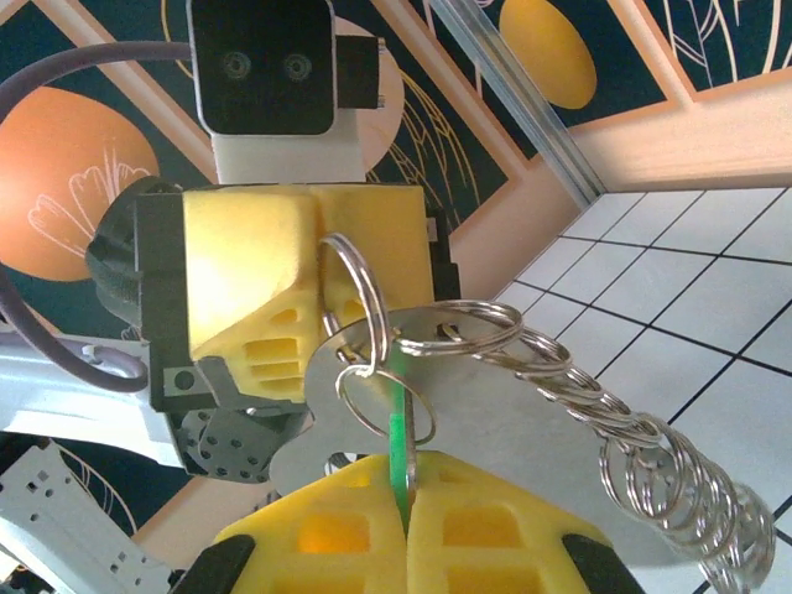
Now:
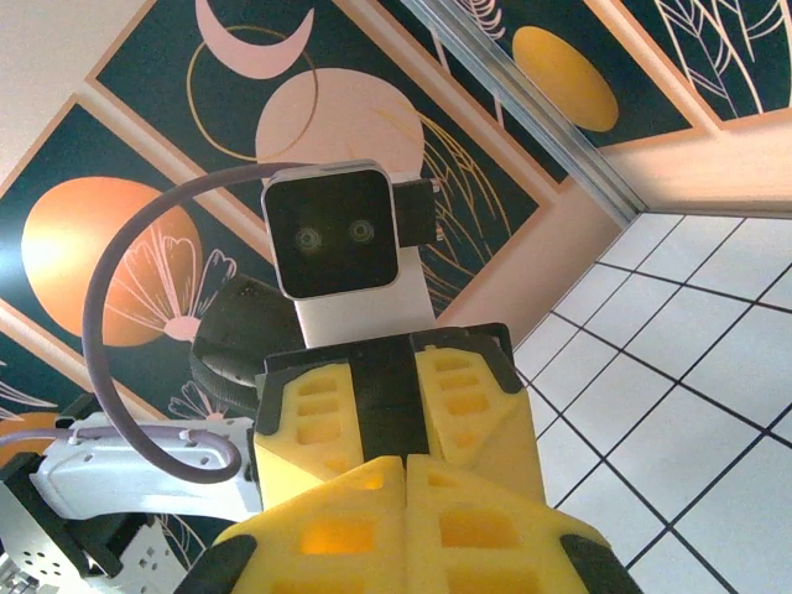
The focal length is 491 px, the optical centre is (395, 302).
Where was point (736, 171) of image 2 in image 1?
[701, 145]
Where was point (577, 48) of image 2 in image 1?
[566, 16]
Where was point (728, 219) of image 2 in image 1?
[689, 193]
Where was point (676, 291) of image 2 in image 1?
[641, 253]
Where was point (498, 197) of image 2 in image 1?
[470, 165]
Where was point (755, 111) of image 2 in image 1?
[730, 80]
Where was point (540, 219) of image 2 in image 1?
[507, 193]
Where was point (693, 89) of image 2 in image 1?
[674, 58]
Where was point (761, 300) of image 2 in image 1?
[725, 253]
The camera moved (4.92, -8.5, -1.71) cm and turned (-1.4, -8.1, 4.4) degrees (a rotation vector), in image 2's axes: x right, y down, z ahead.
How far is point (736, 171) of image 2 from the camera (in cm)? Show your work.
Match in image 1: (701, 145)
Lens distortion: small
Corrected for the turn = (701, 145) rotated by (1.4, 8.1, -4.4) degrees = (795, 85)
Parallax in y = 85 - 171 = -86 px
Pixels from centre = 85 - 302 = -217 px
Depth = (focal length * move down - pixels from centre * move ahead) / parallax = (491 * (-8.5) - (-217) * (-1.71)) / (-86) = (-4173.5 - 371.07) / (-86) = -4544.57 / (-86) = 52.8 cm
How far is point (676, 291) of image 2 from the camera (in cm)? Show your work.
Match in image 1: (641, 253)
Lens distortion: small
Corrected for the turn = (641, 253) rotated by (1.4, 8.1, -4.4) degrees = (731, 213)
Parallax in y = 213 - 291 = -78 px
Pixels from centre = 213 - 302 = -89 px
Depth = (focal length * move down - pixels from centre * move ahead) / parallax = (491 * (-8.5) - (-89) * (-1.71)) / (-78) = (-4173.5 - 152.19) / (-78) = -4325.69 / (-78) = 55.5 cm
